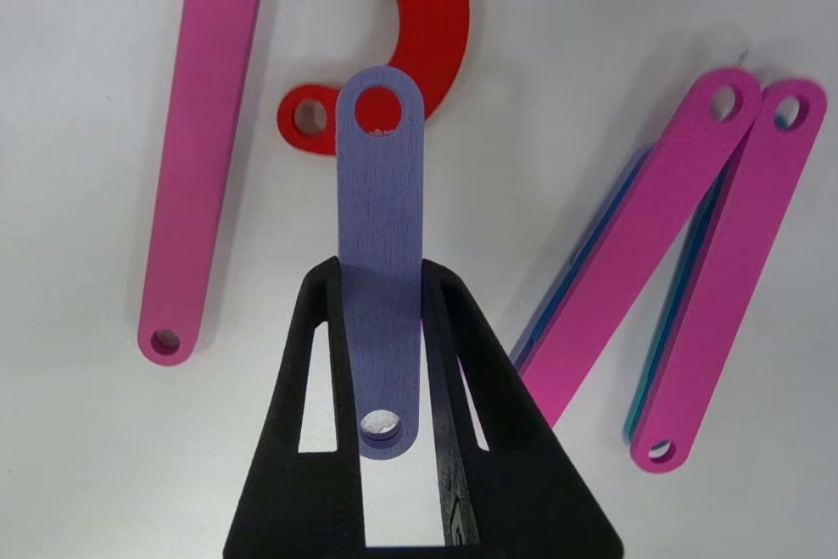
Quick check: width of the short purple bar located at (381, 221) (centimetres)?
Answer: 1.8 cm
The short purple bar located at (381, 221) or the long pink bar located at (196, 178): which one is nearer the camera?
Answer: the short purple bar
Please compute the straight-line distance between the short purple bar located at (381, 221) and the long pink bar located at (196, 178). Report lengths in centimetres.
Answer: 6.4 cm
